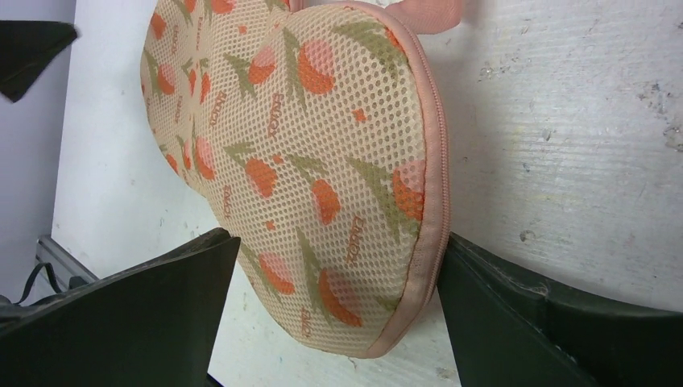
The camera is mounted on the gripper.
### How far does the camera sit from the bag at <297, 120>, in millimeters?
160 mm

### Sideways, where's the bag at <297, 120> compared to the fingertips, in millimeters?
Left: 16 mm

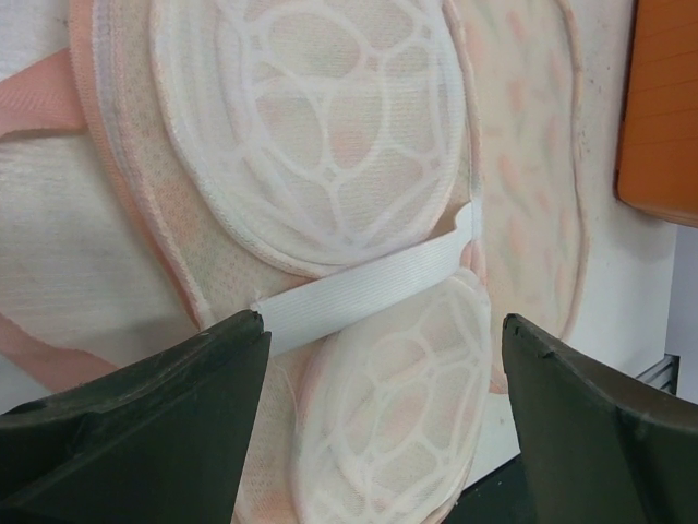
### How far does the camera sit from the orange bin at <694, 33>, in millimeters?
408 mm

### Sideways, where's the orange bin at <694, 33> compared to the fingertips, in millimeters?
Right: 261 mm

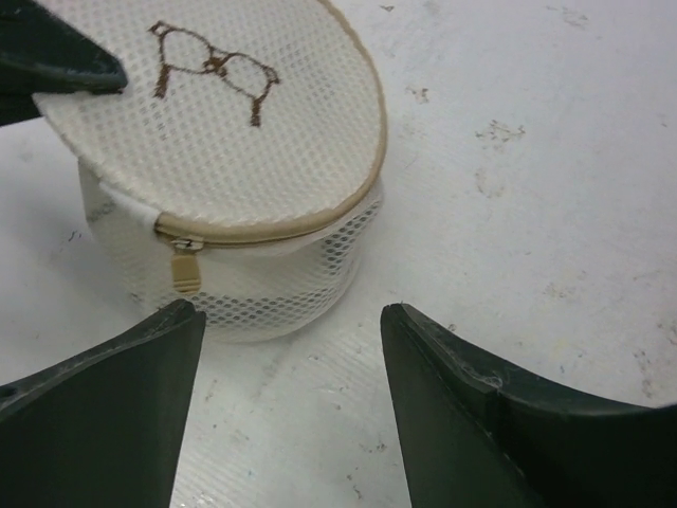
### How far does the camera sit from the bag at <232, 150>, in millimeters?
174 mm

### Sideways, where's the bag at <232, 150> compared to the fingertips, in millimeters?
Left: 22 mm

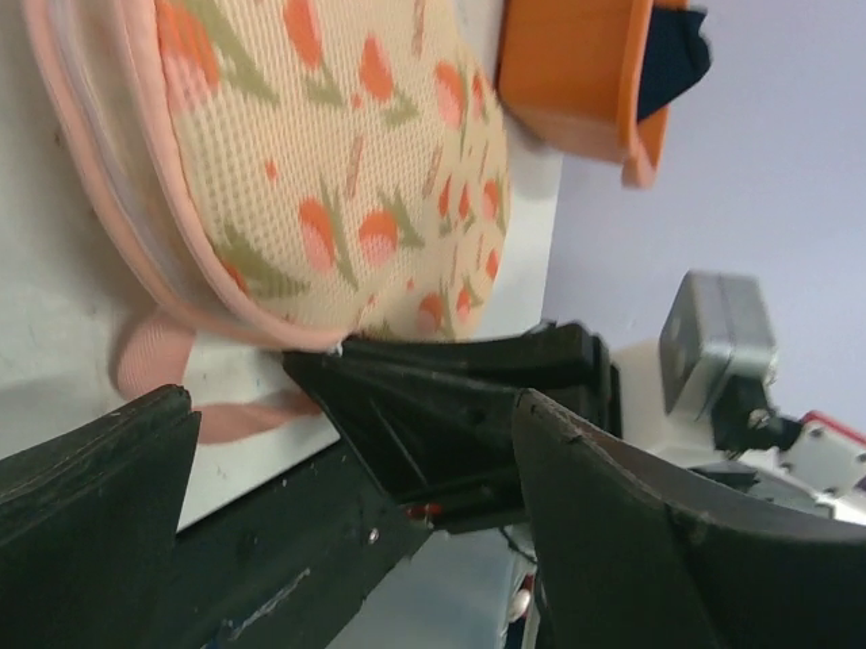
### How far does the camera sit from the bag at <283, 129>, in millimeters?
166 mm

### Sideways, where's the orange bin at <570, 39> compared to the fingertips, in millimeters?
Right: 139 mm

